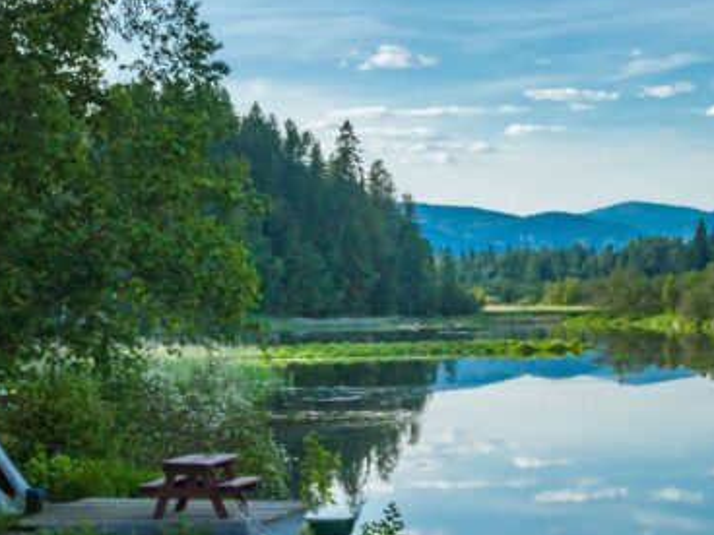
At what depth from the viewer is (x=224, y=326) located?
624 inches

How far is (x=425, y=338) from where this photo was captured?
261 feet

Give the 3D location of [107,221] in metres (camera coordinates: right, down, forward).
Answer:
(-2.44, -0.45, 14.42)

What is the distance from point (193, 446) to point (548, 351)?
44.7m

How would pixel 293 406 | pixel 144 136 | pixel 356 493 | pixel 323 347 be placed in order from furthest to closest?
1. pixel 323 347
2. pixel 293 406
3. pixel 356 493
4. pixel 144 136

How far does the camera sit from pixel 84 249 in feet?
46.3

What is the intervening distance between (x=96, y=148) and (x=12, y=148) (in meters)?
2.81

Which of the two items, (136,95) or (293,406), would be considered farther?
(293,406)

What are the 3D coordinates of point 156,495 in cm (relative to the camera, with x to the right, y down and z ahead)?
(-201, 229, 1469)

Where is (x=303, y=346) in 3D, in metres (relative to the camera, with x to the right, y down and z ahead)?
(-2.42, 3.57, 66.41)

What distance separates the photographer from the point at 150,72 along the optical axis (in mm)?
16578

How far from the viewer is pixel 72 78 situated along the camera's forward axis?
15678 mm

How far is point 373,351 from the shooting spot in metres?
63.1

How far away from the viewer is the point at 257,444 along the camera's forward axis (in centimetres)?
2166

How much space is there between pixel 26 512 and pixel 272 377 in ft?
106

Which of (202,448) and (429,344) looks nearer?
(202,448)

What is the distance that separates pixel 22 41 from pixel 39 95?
58cm

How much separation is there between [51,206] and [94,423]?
6724 mm

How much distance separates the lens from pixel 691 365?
5610 cm

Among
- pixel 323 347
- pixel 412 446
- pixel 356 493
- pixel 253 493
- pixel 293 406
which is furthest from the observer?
pixel 323 347

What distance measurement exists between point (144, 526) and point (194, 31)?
5695 mm

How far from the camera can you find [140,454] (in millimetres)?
21481

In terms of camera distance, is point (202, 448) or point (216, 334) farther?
point (202, 448)
